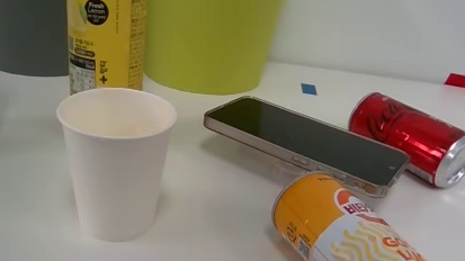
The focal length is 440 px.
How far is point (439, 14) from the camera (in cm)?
61.7
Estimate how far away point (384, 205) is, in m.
0.36
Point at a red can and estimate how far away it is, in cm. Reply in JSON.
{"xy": [434, 151], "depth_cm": 37.6}
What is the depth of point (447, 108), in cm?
58.0
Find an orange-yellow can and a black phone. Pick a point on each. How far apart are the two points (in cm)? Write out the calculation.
Orange-yellow can: pixel (332, 231), depth ~ 24.7 cm
Black phone: pixel (368, 165), depth ~ 33.3 cm
Difference in the image plane ~ 6.6 cm
Depth difference = 33.3 - 24.7 = 8.6 cm
Total distance = sqrt(difference in the image plane**2 + depth difference**2) = sqrt(6.6**2 + 8.6**2) = 10.8 cm
